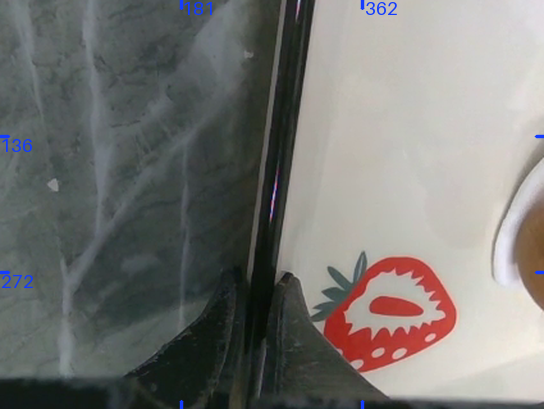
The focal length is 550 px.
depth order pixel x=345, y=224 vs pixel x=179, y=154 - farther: pixel x=345, y=224
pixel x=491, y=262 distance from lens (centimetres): 20
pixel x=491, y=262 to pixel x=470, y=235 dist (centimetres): 2
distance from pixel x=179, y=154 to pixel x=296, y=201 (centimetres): 3
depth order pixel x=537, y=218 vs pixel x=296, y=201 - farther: pixel x=537, y=218
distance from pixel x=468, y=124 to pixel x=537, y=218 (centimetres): 5
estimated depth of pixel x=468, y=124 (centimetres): 17
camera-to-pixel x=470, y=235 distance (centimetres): 19
